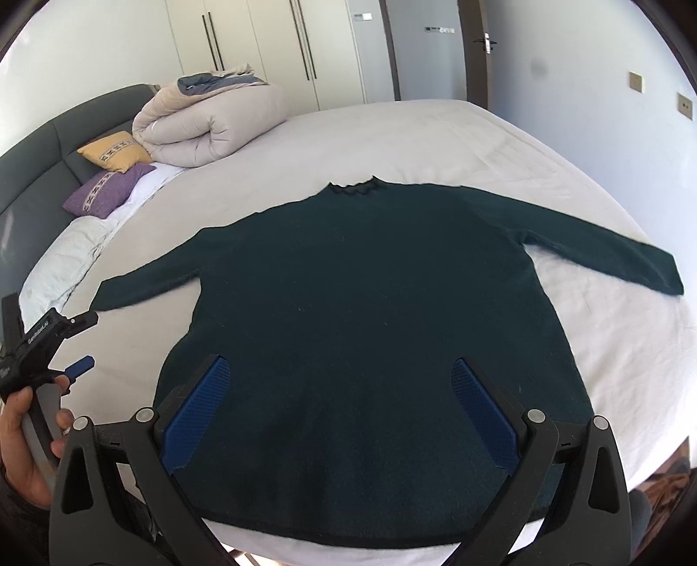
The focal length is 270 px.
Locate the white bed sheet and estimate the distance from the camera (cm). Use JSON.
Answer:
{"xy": [436, 139], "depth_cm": 86.9}

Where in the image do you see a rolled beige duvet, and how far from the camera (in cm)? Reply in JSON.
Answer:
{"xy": [209, 126], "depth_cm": 101.8}

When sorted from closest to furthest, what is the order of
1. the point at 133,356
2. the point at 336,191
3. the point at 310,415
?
the point at 310,415
the point at 133,356
the point at 336,191

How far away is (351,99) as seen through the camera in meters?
2.05

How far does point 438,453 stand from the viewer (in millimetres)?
206

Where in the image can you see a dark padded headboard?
(43, 148)

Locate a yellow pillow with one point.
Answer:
(115, 150)

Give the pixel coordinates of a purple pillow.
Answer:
(106,191)

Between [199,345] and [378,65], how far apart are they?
9.495 ft

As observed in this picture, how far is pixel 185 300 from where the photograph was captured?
43.2 centimetres

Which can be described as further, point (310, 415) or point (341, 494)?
point (310, 415)

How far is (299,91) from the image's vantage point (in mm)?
2015

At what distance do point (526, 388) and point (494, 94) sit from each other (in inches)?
92.41

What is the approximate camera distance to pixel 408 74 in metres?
2.41

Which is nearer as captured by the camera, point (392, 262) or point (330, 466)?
point (330, 466)

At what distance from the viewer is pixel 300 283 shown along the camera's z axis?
389 millimetres

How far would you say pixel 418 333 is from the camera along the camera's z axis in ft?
1.01

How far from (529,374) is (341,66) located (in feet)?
8.48

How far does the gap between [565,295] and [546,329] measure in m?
0.08

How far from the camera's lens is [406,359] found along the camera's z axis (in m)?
0.29

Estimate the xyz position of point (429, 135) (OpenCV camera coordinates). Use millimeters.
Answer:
(328, -586, 920)

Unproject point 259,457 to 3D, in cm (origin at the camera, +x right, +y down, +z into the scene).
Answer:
(-8.9, 18.1, 22.3)

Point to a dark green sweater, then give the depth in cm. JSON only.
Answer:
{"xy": [370, 314], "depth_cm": 33.3}
